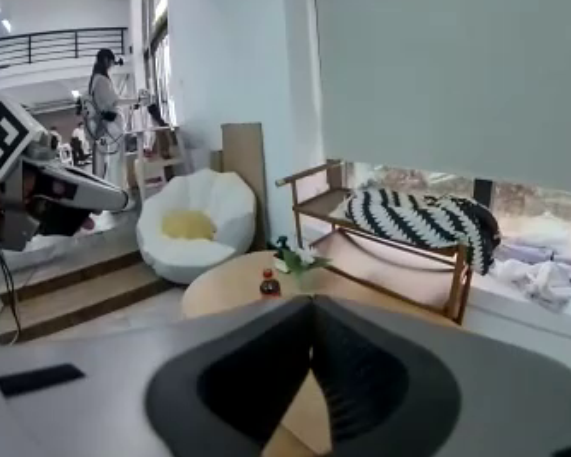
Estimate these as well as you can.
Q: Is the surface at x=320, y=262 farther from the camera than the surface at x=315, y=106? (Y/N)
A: N
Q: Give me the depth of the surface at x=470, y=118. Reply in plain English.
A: I'd say 0.80 metres.
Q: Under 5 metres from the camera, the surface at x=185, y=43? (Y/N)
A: Y
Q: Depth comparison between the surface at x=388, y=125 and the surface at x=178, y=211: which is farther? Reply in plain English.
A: It would be the surface at x=178, y=211.
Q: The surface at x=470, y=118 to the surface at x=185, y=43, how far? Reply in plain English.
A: Roughly 2.79 metres.
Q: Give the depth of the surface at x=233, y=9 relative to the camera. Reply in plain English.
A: Looks like 1.42 metres.
